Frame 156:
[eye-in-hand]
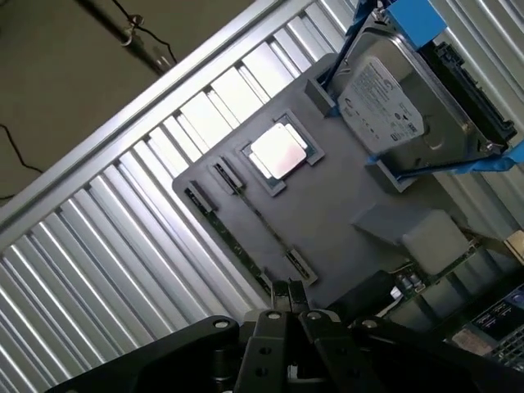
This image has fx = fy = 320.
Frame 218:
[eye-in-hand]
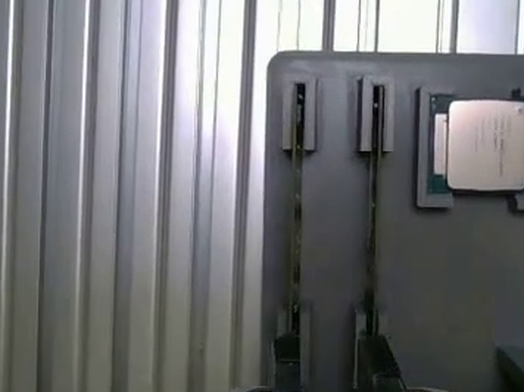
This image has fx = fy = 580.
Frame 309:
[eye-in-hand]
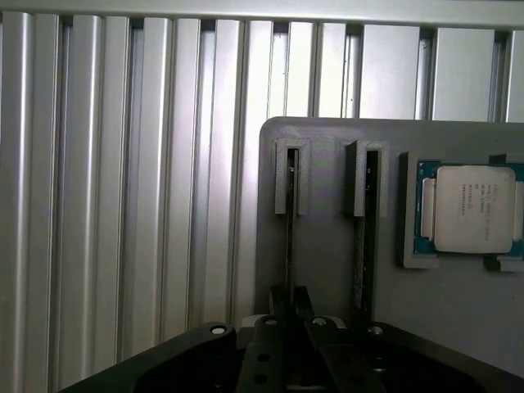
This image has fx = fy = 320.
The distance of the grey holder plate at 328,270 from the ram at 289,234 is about 3.1 cm.
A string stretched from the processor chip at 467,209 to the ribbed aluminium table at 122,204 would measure 17.9 cm.
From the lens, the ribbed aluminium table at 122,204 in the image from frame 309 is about 18.1 cm away.
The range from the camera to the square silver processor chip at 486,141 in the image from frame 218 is 26.5 cm.
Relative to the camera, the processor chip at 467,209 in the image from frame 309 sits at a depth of 15.2 cm.
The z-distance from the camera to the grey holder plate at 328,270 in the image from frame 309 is 16.9 cm.
